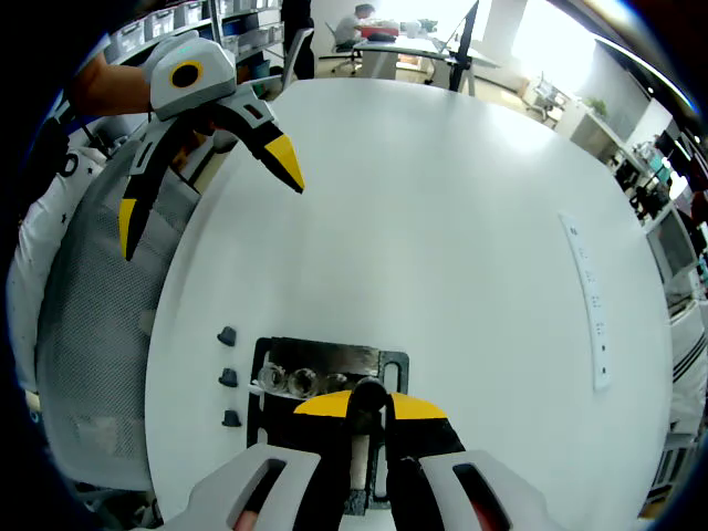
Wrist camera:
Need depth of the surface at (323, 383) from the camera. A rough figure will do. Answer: Around 14 cm.
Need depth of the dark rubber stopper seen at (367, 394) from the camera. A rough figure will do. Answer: Around 12 cm.
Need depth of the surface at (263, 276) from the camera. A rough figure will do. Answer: Around 23 cm.
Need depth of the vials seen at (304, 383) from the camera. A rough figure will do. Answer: Around 14 cm.
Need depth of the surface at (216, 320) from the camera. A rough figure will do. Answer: Around 21 cm.
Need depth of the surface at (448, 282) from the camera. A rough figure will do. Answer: Around 23 cm.
